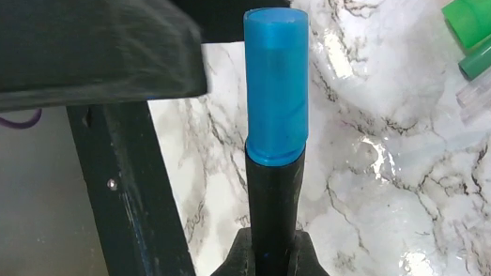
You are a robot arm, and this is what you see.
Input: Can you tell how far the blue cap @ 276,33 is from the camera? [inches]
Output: Around 3.0 in.
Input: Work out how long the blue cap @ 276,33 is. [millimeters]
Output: Maybe 37 mm.
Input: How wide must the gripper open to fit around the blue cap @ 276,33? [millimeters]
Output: Around 14 mm, I'd say.
